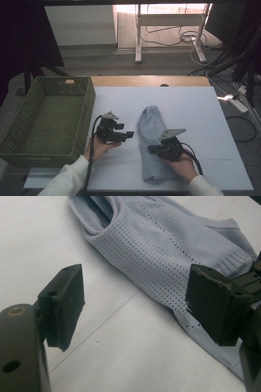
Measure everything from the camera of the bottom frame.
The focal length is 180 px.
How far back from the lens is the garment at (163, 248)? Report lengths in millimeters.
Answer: roughly 175 millimeters
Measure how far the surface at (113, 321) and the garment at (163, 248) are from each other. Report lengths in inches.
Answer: roughly 3.4 inches
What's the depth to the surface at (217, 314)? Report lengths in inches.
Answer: roughly 3.4 inches
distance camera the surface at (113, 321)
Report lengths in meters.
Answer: roughly 0.161 meters
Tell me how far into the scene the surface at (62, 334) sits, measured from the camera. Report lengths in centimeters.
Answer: roughly 8.0 centimeters
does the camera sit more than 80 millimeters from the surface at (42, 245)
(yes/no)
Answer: yes
